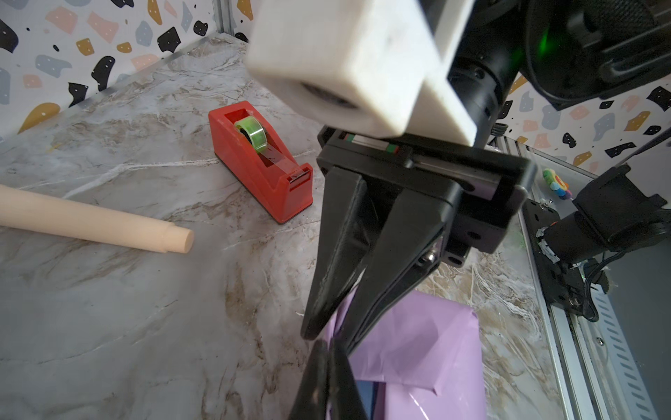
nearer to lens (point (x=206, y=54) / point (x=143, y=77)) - Point (x=143, y=77)
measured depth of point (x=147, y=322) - 22.1 cm
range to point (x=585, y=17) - 11.2 cm
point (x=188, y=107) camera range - 38.9 cm
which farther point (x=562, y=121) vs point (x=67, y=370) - Point (x=562, y=121)
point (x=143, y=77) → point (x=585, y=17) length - 54.9 cm
